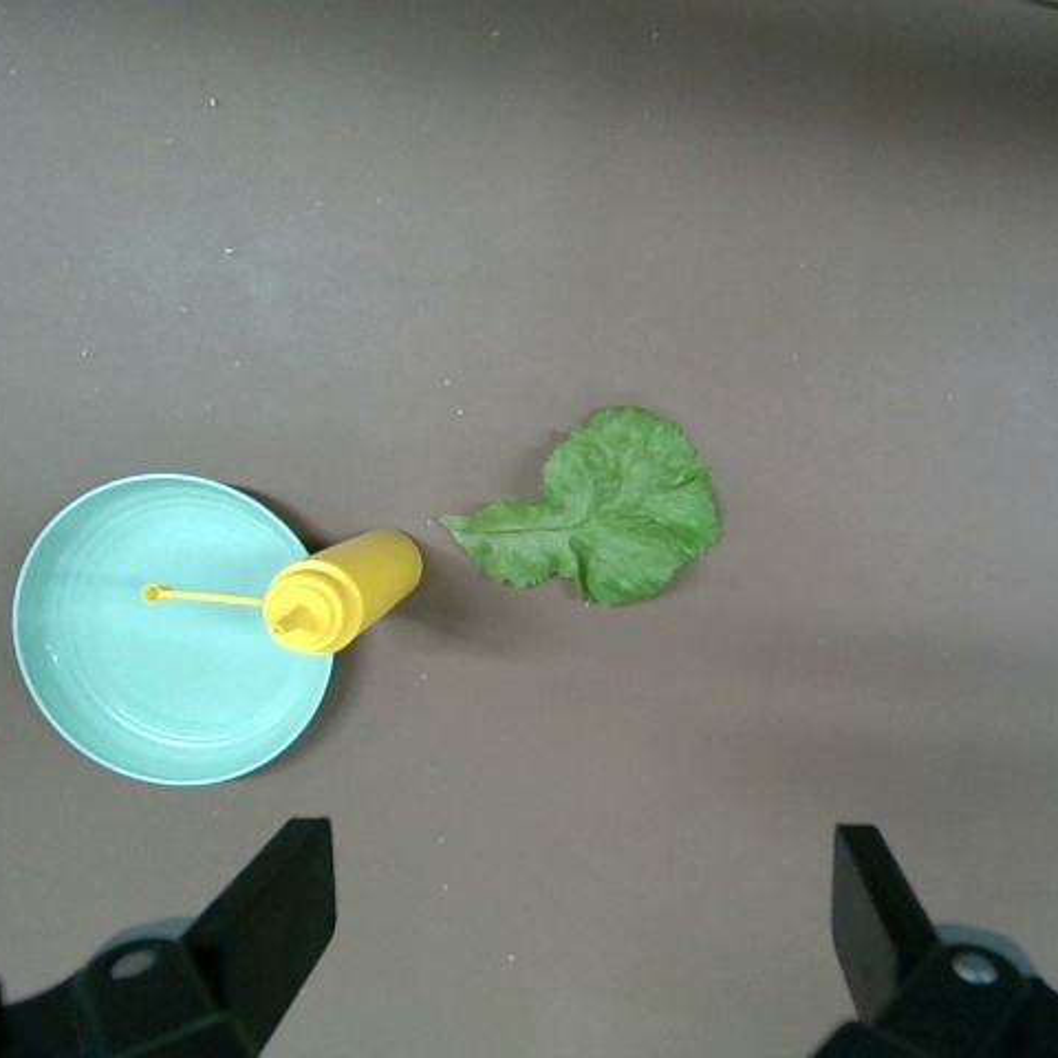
from the camera's view, the mint-green plate seen at (166, 627) is, relative to the yellow squeeze bottle, on the left.
direction to move the green lettuce leaf to reach the yellow squeeze bottle, left or right: left
